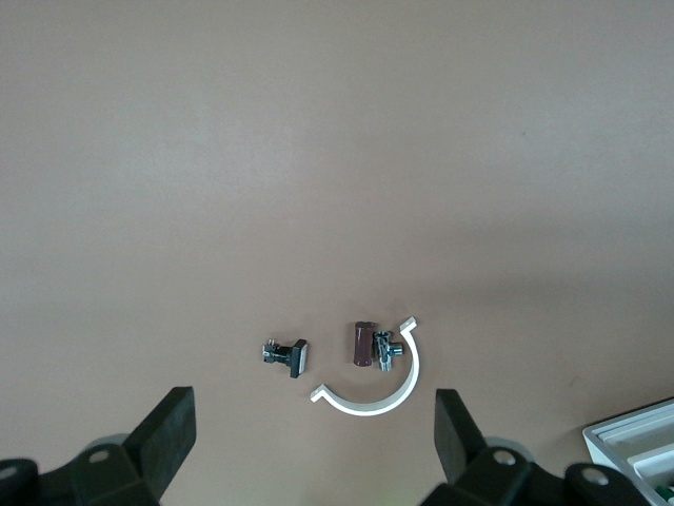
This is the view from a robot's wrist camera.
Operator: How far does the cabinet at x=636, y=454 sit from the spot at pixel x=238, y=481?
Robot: about 62.6 cm
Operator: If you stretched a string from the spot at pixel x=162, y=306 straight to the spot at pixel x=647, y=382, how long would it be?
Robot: about 75.7 cm
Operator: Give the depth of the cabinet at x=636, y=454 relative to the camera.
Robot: about 61.5 cm
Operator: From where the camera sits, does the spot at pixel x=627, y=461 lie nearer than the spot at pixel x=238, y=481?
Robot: yes
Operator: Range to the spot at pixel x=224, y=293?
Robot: about 62.2 cm
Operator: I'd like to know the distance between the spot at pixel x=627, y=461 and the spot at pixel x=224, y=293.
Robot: about 62.4 cm
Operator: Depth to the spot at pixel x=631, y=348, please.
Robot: about 61.6 cm
